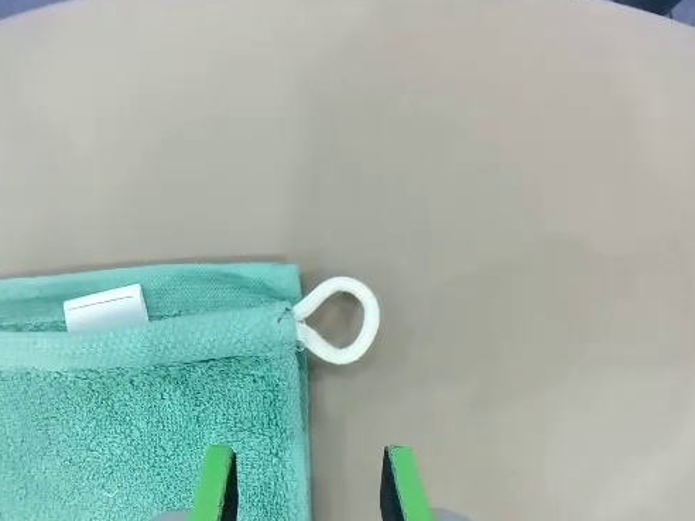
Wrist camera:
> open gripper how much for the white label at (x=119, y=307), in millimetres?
Maybe 13 millimetres.
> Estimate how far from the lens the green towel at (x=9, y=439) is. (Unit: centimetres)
Around 18.8 centimetres.
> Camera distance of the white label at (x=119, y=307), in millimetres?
I'd say 176 millimetres.
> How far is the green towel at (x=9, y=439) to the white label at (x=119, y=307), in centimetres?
That's roughly 7.9 centimetres.
